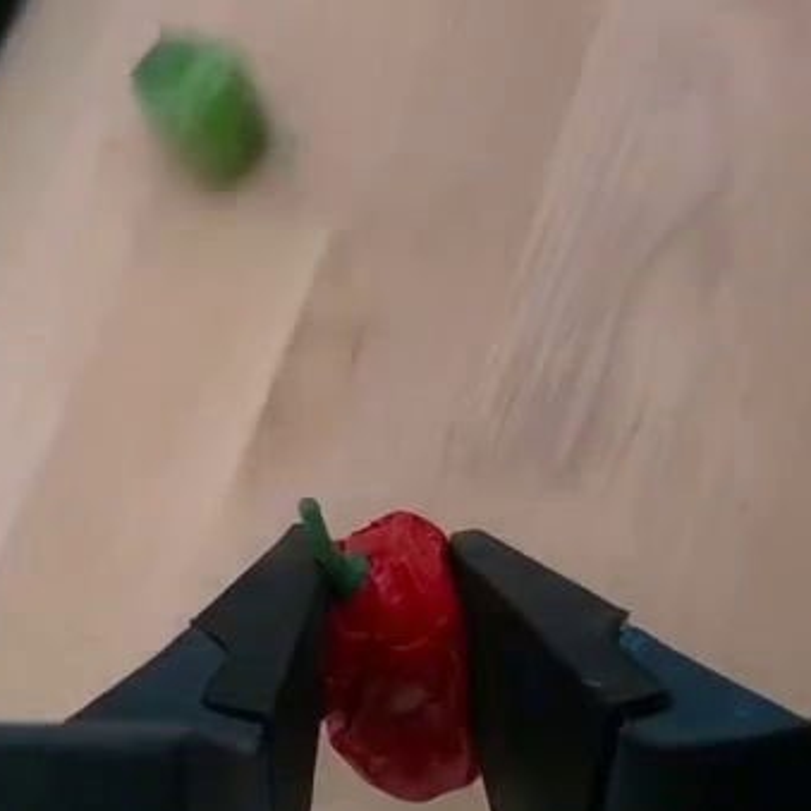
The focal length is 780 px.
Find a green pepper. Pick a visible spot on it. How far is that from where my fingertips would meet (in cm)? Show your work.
Where the fingertips would meet: pixel (391, 574), depth ~ 11.0 cm
Green pepper: pixel (194, 84), depth ~ 18.1 cm
Forward = object depth - fingertip depth = 18.1 - 11.0 = 7.1 cm
Right of the fingertips ~ -3.9 cm
Down from the fingertips ~ -10.2 cm
Straight-line distance = sqrt(forward**2 + right**2 + down**2) = sqrt(7.1**2 + (-3.9)**2 + (-10.2)**2) = 13.0 cm
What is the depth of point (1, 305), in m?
0.200
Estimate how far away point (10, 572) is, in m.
0.184
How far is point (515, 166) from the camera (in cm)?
19.4
